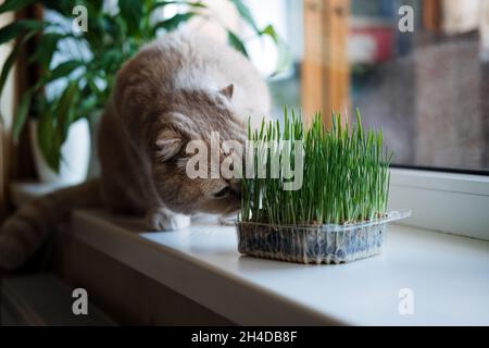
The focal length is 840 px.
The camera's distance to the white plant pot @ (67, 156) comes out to one hundred thirty-nine centimetres.
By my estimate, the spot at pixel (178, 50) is ninety-eight centimetres from the camera.
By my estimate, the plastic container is seventy-six centimetres from the camera.
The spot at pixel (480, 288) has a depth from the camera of seventy-one centimetres.
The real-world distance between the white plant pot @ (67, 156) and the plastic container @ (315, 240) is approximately seventy-three centimetres.
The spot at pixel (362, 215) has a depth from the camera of seventy-seven centimetres.
